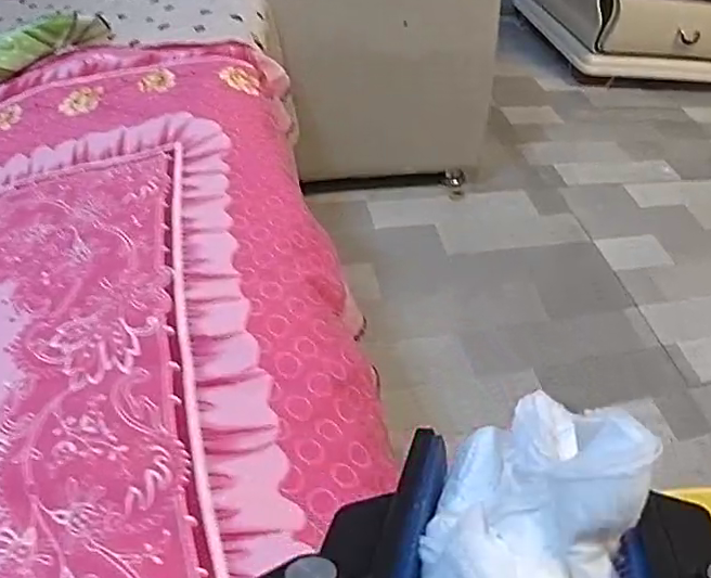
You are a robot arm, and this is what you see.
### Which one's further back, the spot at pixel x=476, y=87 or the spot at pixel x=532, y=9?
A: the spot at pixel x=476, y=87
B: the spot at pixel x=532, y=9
B

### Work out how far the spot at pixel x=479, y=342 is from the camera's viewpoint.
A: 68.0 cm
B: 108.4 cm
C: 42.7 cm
B

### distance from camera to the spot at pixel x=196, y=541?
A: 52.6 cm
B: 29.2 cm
B

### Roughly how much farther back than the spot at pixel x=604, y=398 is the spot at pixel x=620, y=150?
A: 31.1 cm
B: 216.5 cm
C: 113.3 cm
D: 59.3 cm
D

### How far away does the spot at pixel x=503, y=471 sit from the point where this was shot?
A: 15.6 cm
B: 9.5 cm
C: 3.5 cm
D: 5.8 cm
B

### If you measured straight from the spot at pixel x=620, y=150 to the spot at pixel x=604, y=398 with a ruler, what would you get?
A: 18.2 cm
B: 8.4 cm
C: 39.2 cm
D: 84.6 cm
D

